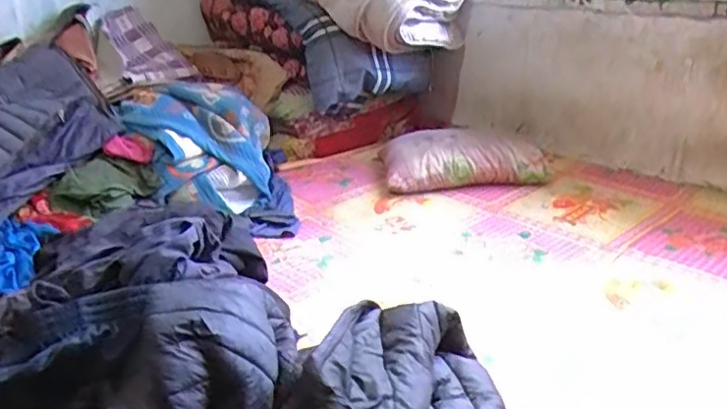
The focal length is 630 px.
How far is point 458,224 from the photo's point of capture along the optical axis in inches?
61.65

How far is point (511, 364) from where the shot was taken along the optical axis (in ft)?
3.425

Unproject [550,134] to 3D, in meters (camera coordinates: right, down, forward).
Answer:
(0.629, -0.236, 2.111)

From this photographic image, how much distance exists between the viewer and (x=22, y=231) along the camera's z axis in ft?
4.873

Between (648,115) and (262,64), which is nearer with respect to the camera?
(648,115)

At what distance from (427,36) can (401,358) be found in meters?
1.397

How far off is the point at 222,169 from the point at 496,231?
0.715 metres

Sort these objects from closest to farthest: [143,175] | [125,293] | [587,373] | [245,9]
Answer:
[125,293], [587,373], [143,175], [245,9]

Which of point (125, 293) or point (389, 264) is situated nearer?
point (125, 293)

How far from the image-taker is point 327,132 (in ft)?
6.850

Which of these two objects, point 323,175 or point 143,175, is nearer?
point 143,175

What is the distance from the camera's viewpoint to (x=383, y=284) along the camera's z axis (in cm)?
132.8

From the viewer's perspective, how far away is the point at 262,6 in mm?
2212

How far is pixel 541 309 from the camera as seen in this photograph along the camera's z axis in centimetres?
124.5

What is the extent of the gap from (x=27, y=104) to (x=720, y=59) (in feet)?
6.332

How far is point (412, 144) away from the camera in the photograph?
1874mm

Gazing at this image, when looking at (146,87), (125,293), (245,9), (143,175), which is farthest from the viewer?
(245,9)

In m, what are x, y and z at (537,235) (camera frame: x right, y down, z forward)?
(0.416, 0.074, 1.500)

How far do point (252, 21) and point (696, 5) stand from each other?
1381 millimetres

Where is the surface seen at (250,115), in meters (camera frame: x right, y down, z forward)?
(-0.321, -0.252, 1.779)

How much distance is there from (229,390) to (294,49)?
1.648 m

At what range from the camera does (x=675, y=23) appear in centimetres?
166.6

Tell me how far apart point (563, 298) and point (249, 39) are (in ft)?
4.785
